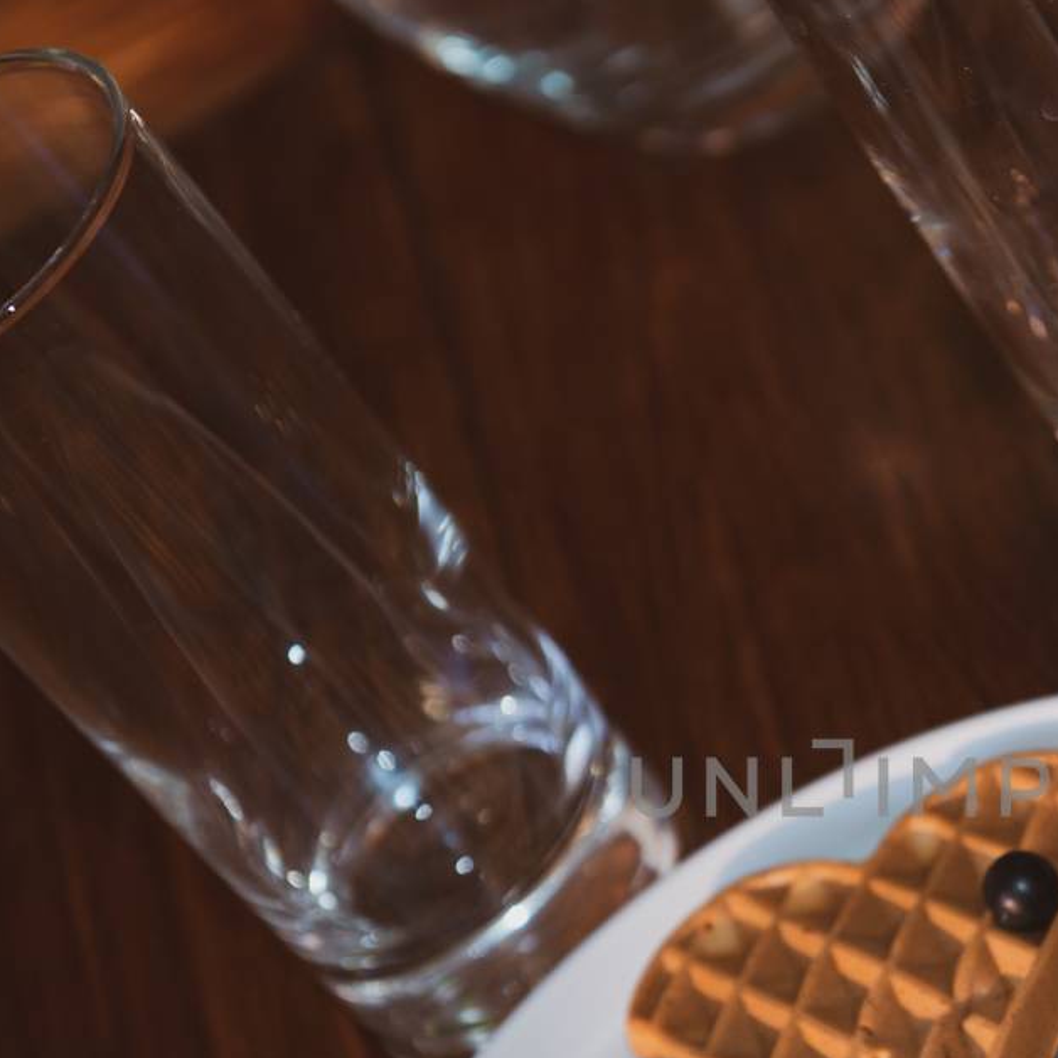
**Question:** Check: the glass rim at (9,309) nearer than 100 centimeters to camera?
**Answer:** Yes.

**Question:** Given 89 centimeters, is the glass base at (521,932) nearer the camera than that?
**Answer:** Yes.

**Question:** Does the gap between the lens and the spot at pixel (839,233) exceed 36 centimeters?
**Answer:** Yes.

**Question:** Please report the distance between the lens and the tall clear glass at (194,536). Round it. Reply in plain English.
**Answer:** Looks like 47 centimeters.

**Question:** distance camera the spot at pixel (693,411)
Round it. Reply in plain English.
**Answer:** 57 centimeters.

